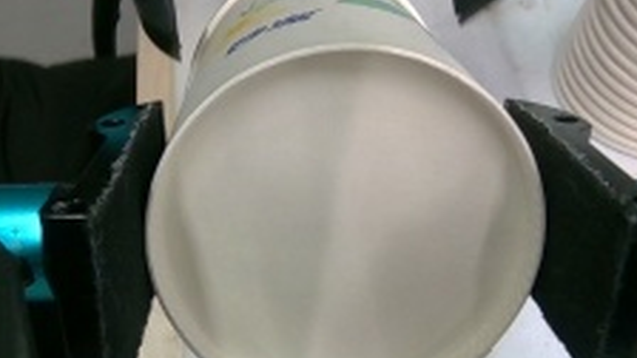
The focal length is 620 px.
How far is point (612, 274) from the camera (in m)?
0.077
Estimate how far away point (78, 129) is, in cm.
37.1
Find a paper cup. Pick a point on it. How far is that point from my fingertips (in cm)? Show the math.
Where the fingertips would meet: at (332, 217), depth ≈ 11.2 cm
Paper cup: at (345, 217), depth ≈ 8.7 cm
Forward = object depth - fingertip depth = 8.7 - 11.2 = -2.5 cm
Right of the fingertips ≈ 0.0 cm
Down from the fingertips ≈ -0.1 cm
Distance = √(forward² + right² + down²) = √((-2.5)² + 0.0² + (-0.1)²) = 2.5 cm
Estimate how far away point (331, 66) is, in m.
0.080
